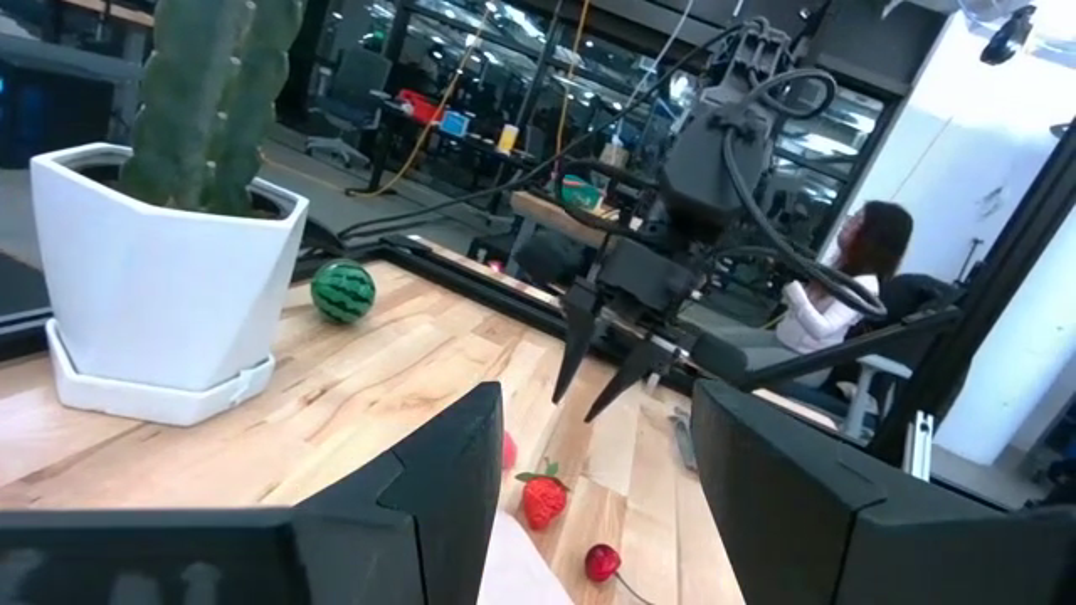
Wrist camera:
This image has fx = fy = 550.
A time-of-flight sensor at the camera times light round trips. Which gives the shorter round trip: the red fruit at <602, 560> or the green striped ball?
the red fruit

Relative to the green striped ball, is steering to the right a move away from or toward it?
away from

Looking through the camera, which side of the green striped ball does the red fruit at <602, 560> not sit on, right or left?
left

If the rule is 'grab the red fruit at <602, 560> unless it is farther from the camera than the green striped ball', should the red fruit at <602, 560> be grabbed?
yes

